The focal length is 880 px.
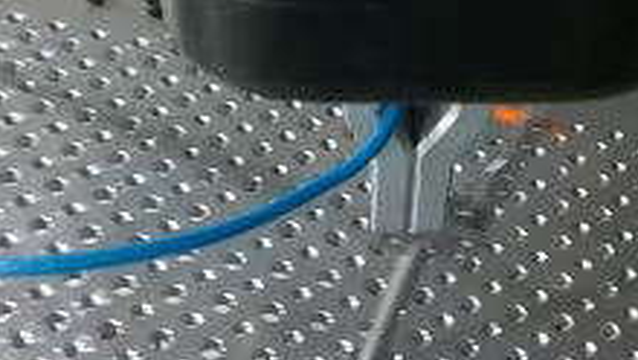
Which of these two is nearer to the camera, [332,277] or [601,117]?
[332,277]

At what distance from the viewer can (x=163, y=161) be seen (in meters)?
0.389

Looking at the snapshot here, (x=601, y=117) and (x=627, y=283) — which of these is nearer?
(x=627, y=283)

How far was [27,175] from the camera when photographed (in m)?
0.376

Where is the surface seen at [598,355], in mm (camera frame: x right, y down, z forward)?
(114, 71, 358)

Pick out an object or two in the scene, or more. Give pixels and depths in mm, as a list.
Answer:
- post [381,332]: 306 mm

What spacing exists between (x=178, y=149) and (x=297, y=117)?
0.191ft

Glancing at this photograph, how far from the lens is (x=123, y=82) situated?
41.3cm

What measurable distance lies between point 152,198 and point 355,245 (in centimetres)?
8.9

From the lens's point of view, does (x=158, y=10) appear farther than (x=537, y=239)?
Yes

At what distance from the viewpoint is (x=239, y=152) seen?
1.302ft

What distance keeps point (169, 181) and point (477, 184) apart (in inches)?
5.49

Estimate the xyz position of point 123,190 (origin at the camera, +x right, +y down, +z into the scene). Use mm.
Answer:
(-83, 4, 377)

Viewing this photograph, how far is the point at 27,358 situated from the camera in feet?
1.082

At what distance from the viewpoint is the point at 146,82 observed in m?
0.415

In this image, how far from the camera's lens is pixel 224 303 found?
1.175 ft

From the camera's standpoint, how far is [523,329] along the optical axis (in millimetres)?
362

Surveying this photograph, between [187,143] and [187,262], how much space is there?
0.061 metres
